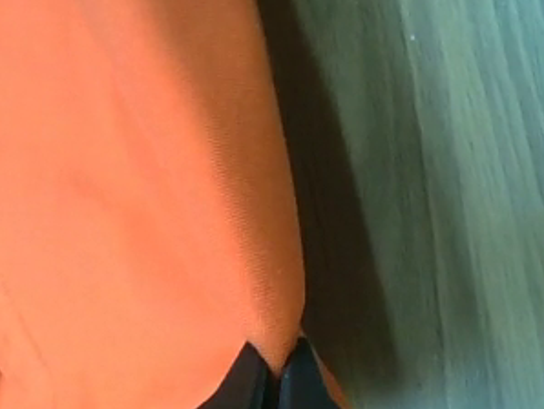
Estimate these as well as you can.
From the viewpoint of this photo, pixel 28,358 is 28.1 centimeters away.
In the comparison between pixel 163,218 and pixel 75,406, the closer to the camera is pixel 163,218.
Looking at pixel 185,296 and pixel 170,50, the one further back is pixel 185,296.
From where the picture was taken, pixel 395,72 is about 18.2 centimeters away.
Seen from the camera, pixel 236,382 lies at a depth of 11.3 centimeters.
